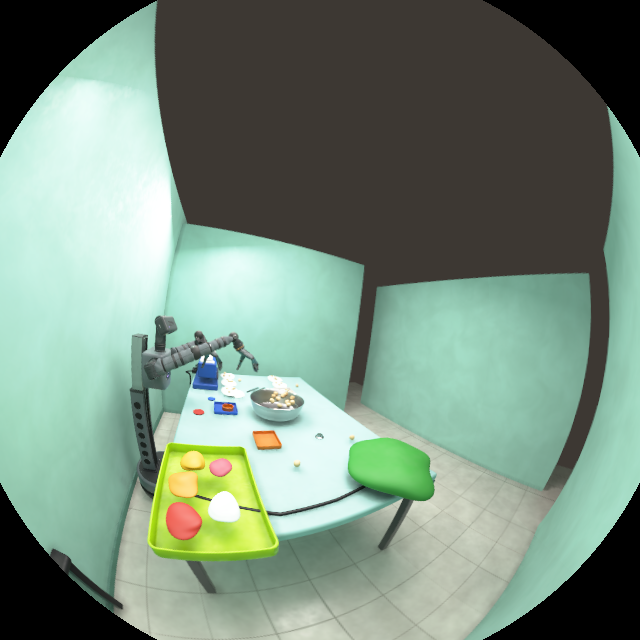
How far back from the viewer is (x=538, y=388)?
127.5cm

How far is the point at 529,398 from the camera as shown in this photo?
4.407 ft

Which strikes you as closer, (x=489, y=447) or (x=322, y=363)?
(x=489, y=447)

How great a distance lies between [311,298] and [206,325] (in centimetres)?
142.2

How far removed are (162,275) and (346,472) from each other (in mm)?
2355

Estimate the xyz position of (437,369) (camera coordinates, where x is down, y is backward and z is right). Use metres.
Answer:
(0.654, -2.519, 1.553)

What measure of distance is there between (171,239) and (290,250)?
152.6 centimetres

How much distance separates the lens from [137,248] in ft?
3.549

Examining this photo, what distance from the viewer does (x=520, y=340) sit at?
5.118 ft

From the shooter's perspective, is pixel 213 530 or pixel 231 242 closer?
pixel 213 530

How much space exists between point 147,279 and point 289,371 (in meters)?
2.065

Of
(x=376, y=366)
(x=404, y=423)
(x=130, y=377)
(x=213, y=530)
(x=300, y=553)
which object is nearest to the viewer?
(x=213, y=530)

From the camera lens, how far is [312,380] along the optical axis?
3005 millimetres

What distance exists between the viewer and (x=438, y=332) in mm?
2593

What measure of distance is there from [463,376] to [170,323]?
290.1 centimetres

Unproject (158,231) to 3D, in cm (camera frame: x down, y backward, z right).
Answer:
(-77.2, -140.7, -140.9)

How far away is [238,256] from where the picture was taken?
2.475 m

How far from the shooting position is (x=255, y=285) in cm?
259.4

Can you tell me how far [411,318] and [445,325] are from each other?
624mm

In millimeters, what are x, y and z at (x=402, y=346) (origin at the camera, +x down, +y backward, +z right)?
(409, -3156, 1272)

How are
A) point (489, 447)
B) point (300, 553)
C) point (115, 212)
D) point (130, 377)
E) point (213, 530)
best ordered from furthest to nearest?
point (489, 447) → point (130, 377) → point (300, 553) → point (115, 212) → point (213, 530)

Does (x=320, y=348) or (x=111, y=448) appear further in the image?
(x=320, y=348)

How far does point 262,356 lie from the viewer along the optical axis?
2.677 metres
